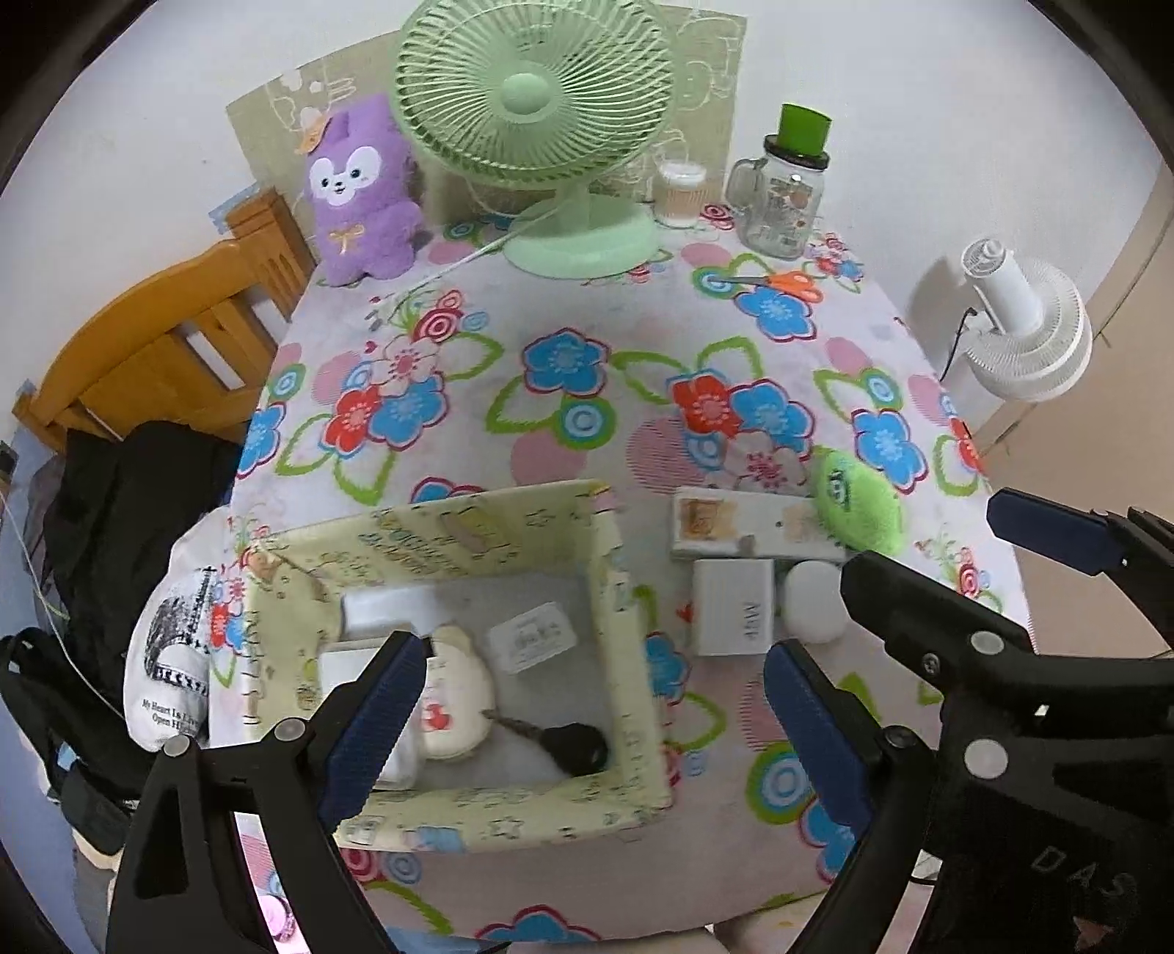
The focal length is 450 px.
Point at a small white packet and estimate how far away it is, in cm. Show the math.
Location: (531, 635)
Edge pixels: (517, 616), (538, 663)
Size in the image = sqrt((538 - 517)**2 + (663 - 616)**2) = 51 px
Actual size ~ 2.7 cm
Distance = focal length * actual size / size in the image = 450 * 2.7 / 51 = 23.8 cm
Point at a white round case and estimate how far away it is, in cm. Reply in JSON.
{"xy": [811, 601], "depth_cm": 26.0}
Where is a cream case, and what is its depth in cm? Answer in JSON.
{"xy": [456, 696], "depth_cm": 24.0}
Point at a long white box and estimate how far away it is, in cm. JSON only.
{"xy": [742, 521], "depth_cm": 28.0}
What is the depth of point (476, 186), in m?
0.43
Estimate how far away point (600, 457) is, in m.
0.32
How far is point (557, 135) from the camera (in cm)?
24.2
